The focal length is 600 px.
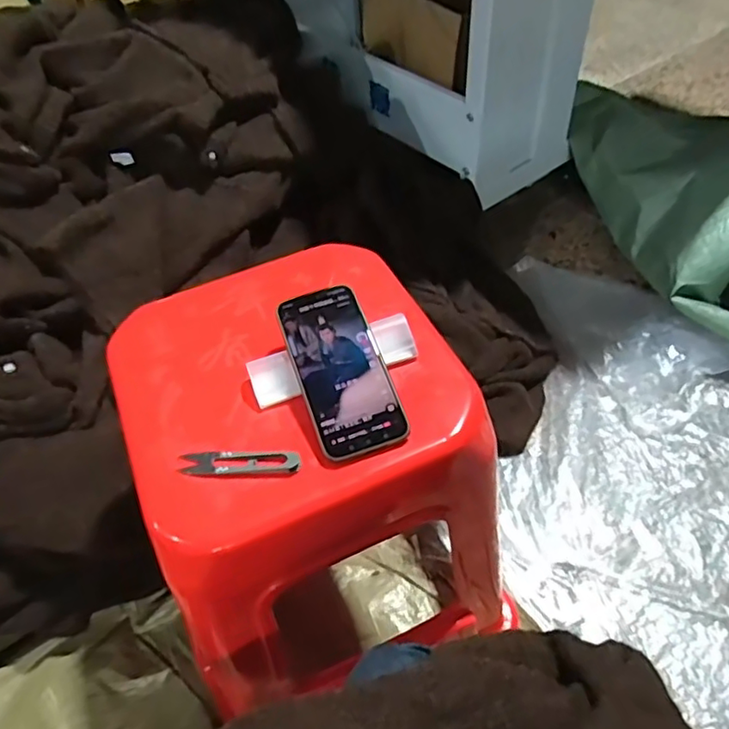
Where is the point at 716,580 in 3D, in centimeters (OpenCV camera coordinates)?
(53.1, 32.6, 90.5)

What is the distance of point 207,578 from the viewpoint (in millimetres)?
489

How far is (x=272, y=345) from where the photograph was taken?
0.582 m

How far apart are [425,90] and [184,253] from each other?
25.65 inches

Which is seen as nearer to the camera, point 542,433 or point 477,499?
point 477,499

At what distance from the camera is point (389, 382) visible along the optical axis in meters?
0.519

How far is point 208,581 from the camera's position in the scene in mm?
491

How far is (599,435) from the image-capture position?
1.081 m

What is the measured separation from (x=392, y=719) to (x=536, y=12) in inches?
46.56

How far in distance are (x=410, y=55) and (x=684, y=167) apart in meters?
0.695

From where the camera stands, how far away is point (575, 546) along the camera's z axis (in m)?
0.946

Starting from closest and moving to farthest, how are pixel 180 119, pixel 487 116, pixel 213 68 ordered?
pixel 180 119
pixel 213 68
pixel 487 116

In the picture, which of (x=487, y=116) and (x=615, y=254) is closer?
(x=487, y=116)

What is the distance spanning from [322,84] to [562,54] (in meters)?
0.513

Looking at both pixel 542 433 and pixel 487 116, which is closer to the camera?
pixel 542 433

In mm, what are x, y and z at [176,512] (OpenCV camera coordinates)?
(-151, 119, 481)

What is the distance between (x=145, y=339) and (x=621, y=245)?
107.8 cm

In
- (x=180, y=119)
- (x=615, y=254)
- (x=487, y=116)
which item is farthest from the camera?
(x=615, y=254)

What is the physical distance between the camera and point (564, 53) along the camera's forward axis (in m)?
1.264

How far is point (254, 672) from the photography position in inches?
23.98

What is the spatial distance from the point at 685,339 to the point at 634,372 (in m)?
0.106

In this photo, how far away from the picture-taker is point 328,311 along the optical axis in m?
0.546

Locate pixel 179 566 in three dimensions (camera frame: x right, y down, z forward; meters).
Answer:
(-0.150, 0.163, 0.485)
